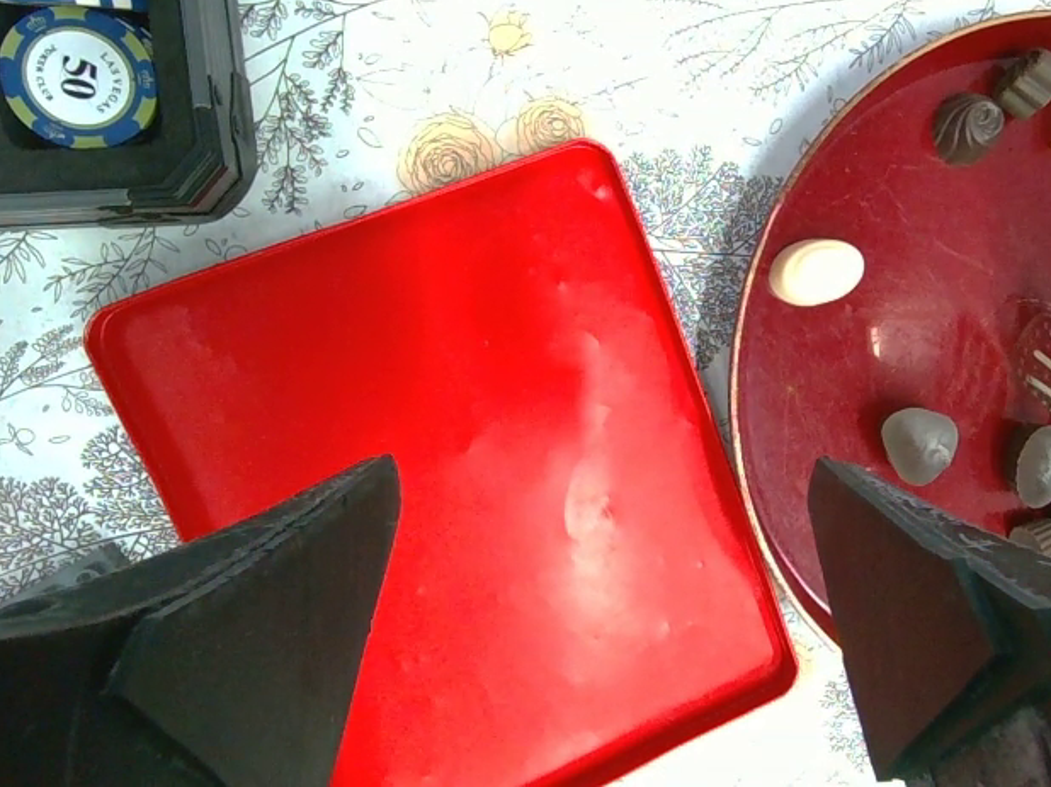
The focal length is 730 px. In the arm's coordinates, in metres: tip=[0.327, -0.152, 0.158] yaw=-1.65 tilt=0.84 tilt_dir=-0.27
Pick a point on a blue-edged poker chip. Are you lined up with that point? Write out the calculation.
Blue-edged poker chip: pixel (79, 77)
Where the gripper would land, going straight down: (534, 413)
Gap right in the image ≈ -0.137 m
Gap up in the image ≈ 0.105 m
Image right, in the arm's axes = (cos(yaw), sin(yaw)) = (cos(-1.65), sin(-1.65)) = (-0.079, -0.997)
Image up, in the arm's axes = (-sin(yaw), cos(yaw)) = (0.997, -0.079)
Move = gap right · image right + gap up · image up = -0.137 · (-0.079, -0.997) + 0.105 · (0.997, -0.079) = (0.116, 0.128) m
New position = tip + move = (0.327, -0.152) + (0.116, 0.128) = (0.443, -0.024) m
Distance to move = √(0.116² + 0.128²) = 0.173 m
Lined up (within 0.02 m)? 0.173 ≥ 0.02, so no
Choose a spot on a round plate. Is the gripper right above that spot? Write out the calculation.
Round plate: pixel (1000, 238)
Where the gripper would land, going straight down: (534, 413)
Gap right in the image ≈ 0.207 m
Gap up in the image ≈ 0.075 m
Image right, in the arm's axes = (cos(yaw), sin(yaw)) = (cos(-1.65), sin(-1.65)) = (-0.079, -0.997)
Image up, in the arm's axes = (-sin(yaw), cos(yaw)) = (0.997, -0.079)
Move = gap right · image right + gap up · image up = 0.207 · (-0.079, -0.997) + 0.075 · (0.997, -0.079) = (0.058, -0.212) m
New position = tip + move = (0.327, -0.152) + (0.058, -0.212) = (0.385, -0.364) m
Distance to move = √(0.058² + (-0.212)²) = 0.220 m
Lined up (within 0.02 m)? 0.220 ≥ 0.02, so no
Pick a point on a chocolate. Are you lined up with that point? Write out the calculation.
Chocolate: pixel (970, 116)
Where the gripper would land, going straight down: (534, 413)
Gap right in the image ≈ 0.176 m
Gap up in the image ≈ 0.121 m
Image right, in the arm's axes = (cos(yaw), sin(yaw)) = (cos(-1.65), sin(-1.65)) = (-0.079, -0.997)
Image up, in the arm's axes = (-sin(yaw), cos(yaw)) = (0.997, -0.079)
Move = gap right · image right + gap up · image up = 0.176 · (-0.079, -0.997) + 0.121 · (0.997, -0.079) = (0.107, -0.185) m
New position = tip + move = (0.327, -0.152) + (0.107, -0.185) = (0.434, -0.337) m
Distance to move = √(0.107² + (-0.185)²) = 0.214 m
Lined up (within 0.02 m)? 0.214 ≥ 0.02, so no
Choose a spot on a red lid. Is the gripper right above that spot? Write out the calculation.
Red lid: pixel (449, 335)
Where the gripper would land, going straight down: (534, 413)
Gap right in the image ≈ -0.033 m
Gap up in the image ≈ 0.032 m
Image right, in the arm's axes = (cos(yaw), sin(yaw)) = (cos(-1.65), sin(-1.65)) = (-0.079, -0.997)
Image up, in the arm's axes = (-sin(yaw), cos(yaw)) = (0.997, -0.079)
Move = gap right · image right + gap up · image up = -0.033 · (-0.079, -0.997) + 0.032 · (0.997, -0.079) = (0.035, 0.030) m
New position = tip + move = (0.327, -0.152) + (0.035, 0.030) = (0.362, -0.122) m
Distance to move = √(0.035² + 0.030²) = 0.046 m
Lined up (within 0.02 m)? 0.046 ≥ 0.02, so no
